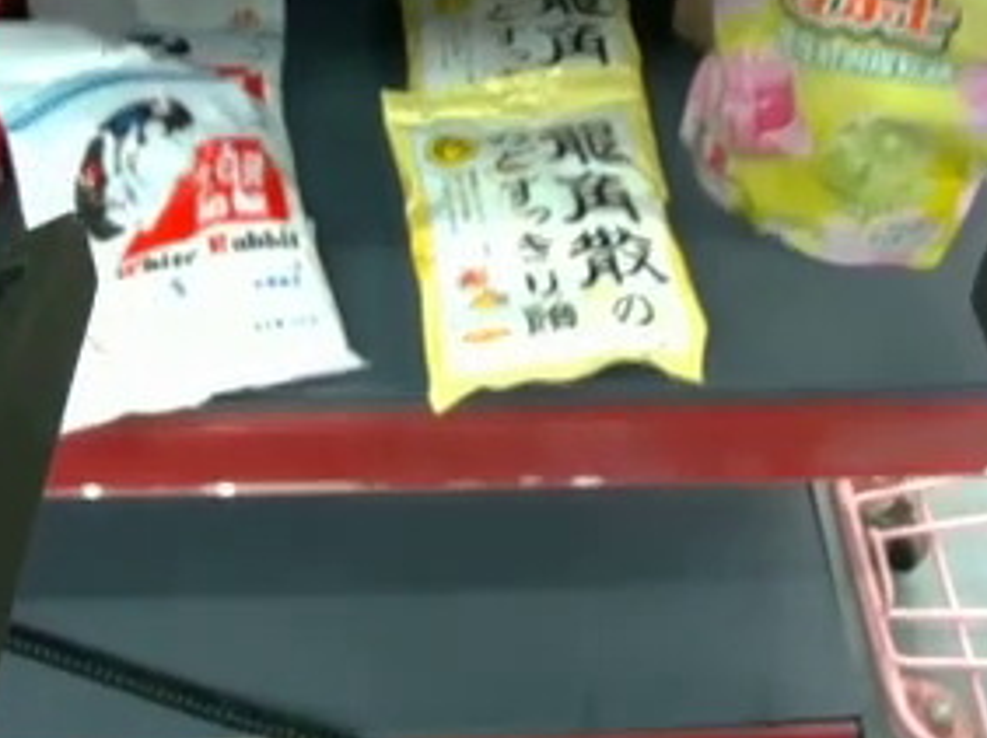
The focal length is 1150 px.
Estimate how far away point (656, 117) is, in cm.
61.5
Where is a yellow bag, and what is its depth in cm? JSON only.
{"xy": [547, 260], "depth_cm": 52.8}
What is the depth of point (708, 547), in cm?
87.1
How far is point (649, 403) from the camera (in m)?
0.509
